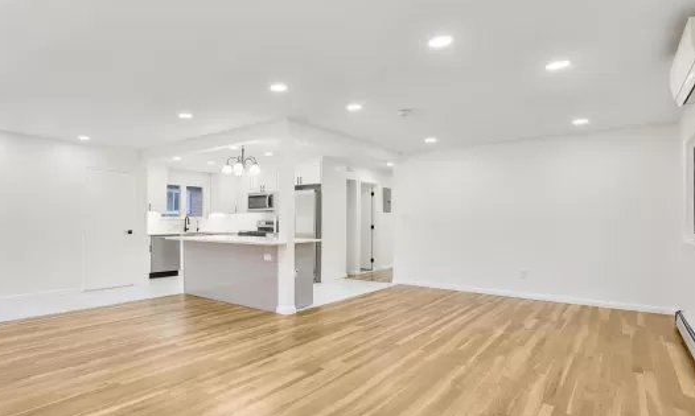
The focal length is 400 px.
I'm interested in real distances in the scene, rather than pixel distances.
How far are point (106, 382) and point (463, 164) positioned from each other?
618 centimetres

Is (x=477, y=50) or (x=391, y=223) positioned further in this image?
(x=391, y=223)

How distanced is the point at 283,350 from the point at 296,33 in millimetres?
2667

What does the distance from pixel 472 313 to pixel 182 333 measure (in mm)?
3626

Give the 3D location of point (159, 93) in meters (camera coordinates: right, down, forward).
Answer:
(-1.94, -1.17, 3.84)

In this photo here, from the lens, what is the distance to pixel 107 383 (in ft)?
8.65

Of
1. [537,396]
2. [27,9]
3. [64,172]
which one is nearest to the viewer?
[27,9]

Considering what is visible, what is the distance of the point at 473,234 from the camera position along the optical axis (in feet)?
23.2

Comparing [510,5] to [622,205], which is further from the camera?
[622,205]

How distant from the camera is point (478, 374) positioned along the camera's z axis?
3.26m

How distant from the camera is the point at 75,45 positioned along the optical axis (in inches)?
107

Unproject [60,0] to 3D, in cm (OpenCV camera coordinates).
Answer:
(-170, -123, 215)

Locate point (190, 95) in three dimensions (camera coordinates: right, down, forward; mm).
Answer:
(-1649, -1166, 3956)

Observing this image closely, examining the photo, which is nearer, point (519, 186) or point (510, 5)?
point (510, 5)

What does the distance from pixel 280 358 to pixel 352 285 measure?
4029 mm

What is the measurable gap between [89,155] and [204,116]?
9.72ft

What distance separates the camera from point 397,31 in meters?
2.82

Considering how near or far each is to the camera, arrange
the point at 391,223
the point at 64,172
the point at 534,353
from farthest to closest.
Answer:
the point at 391,223
the point at 64,172
the point at 534,353

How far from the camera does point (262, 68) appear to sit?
3330mm

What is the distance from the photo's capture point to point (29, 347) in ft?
10.7

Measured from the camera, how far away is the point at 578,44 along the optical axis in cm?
321

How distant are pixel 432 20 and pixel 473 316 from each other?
12.4 feet

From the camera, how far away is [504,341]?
419 cm
